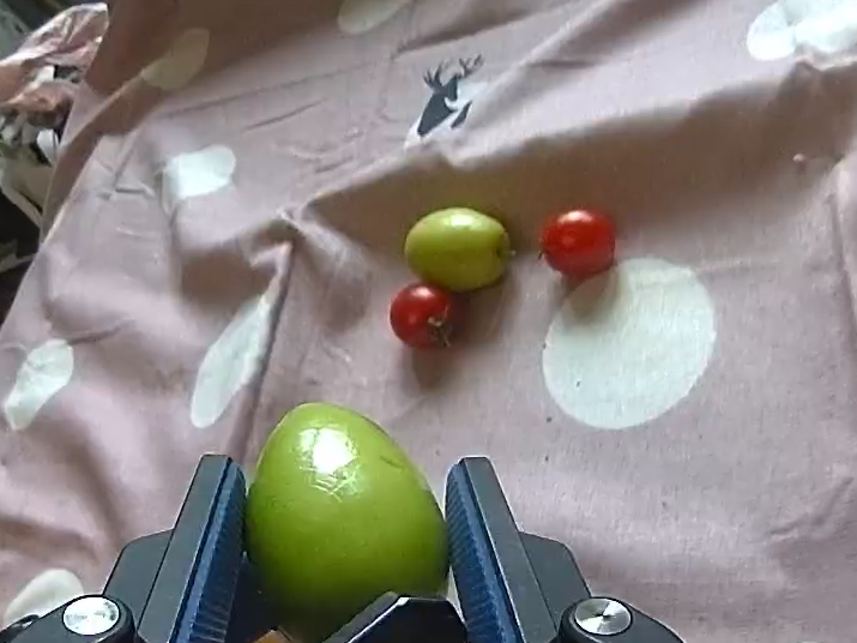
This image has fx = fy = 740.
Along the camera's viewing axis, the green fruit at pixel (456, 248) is 12in out.
